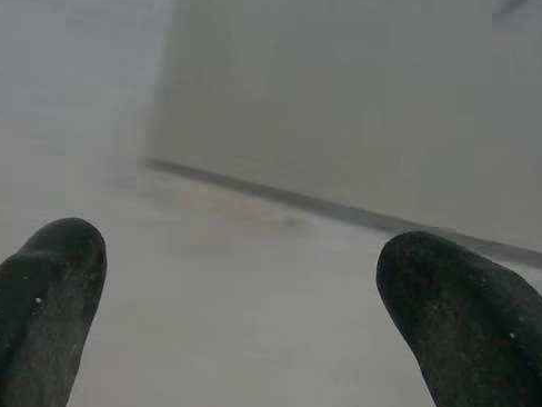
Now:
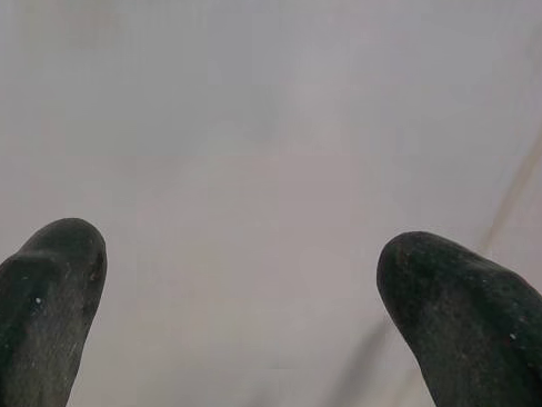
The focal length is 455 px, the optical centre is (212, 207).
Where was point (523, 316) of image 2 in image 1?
on the gripper
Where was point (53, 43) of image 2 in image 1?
[238, 280]
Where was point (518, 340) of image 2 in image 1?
on the gripper
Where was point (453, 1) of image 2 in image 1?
hidden
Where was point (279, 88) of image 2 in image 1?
[356, 327]
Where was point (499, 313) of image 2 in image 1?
on the gripper
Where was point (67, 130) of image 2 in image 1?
[224, 324]
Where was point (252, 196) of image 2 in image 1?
[323, 385]
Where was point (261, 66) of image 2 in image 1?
[349, 314]
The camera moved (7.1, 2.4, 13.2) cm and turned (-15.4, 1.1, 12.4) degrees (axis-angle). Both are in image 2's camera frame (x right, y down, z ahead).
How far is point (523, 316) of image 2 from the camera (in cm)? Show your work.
Match in image 1: it moves with the camera, so can't triangulate
Estimated depth ≈ 6.4 cm
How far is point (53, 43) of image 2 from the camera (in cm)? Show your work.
Match in image 1: (238, 280)
Lens distortion: small
With the camera's turn undone = (238, 280) rotated by (15.4, -1.1, -12.4) degrees = (231, 152)
Disparity in x = 231 - 53 = 178 px
Pixels from centre = 231 - 212 = 19 px
Depth = (focal length * move right - pixels from centre * move ahead) / disparity = (455 * 7.1 - 19 * 13.2) / 178 = (3230.5 - 250.8) / 178 = 2979.7 / 178 = 16.7 cm
